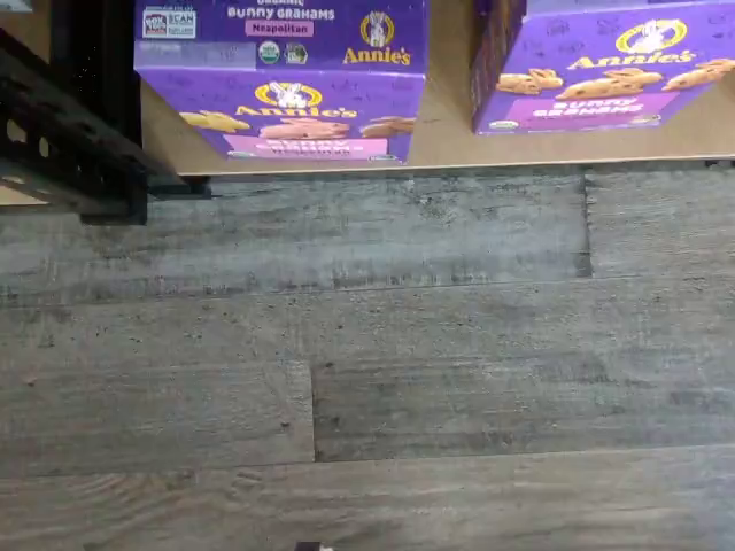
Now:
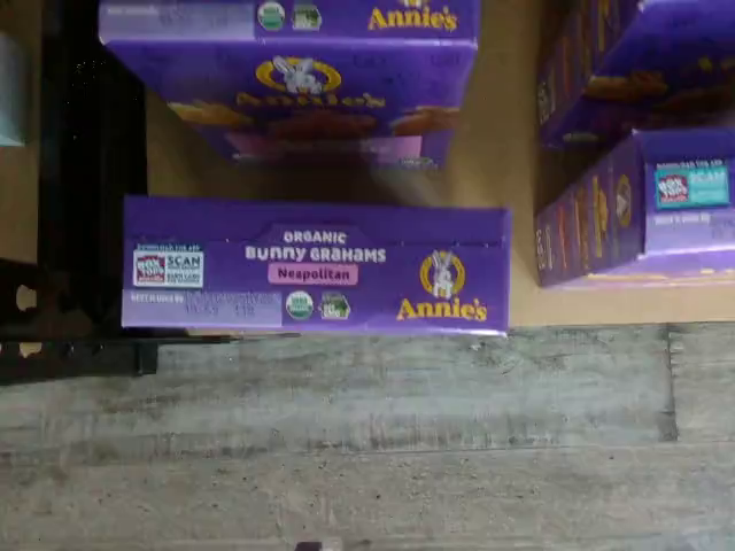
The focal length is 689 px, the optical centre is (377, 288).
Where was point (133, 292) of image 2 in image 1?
[144, 42]
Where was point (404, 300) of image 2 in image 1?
[350, 49]
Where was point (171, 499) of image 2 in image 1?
[161, 332]
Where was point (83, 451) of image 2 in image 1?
[81, 292]
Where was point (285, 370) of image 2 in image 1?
[259, 222]
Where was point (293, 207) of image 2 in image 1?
out of view
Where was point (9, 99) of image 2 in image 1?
out of view
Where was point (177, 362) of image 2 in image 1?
[164, 216]
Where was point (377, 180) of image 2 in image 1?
hidden
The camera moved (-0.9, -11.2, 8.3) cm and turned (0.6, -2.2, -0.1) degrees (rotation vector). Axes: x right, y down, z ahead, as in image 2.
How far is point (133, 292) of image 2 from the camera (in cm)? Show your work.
Match in image 1: (144, 42)
Lens distortion: small
Without the rotation = (144, 42) rotated by (-0.6, 2.2, 0.1) degrees = (174, 53)
Disparity in y = 53 - 292 = -239 px
Pixels from centre = 53 - 288 = -235 px
Depth = (focal length * move down - pixels from centre * move ahead) / disparity = (689 * (-11.2) - (-235) * 8.3) / (-239) = (-7716.8 - (-1950.5)) / (-239) = -5766.3 / (-239) = 24.1 cm
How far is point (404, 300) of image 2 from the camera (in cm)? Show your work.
Match in image 1: (350, 49)
Lens distortion: small
Without the rotation = (350, 49) rotated by (-0.6, 2.2, 0.1) degrees = (377, 57)
Disparity in y = 57 - 300 = -243 px
Pixels from centre = 57 - 288 = -231 px
Depth = (focal length * move down - pixels from centre * move ahead) / disparity = (689 * (-11.2) - (-231) * 8.3) / (-243) = (-7716.8 - (-1917.3)) / (-243) = -5799.5 / (-243) = 23.9 cm
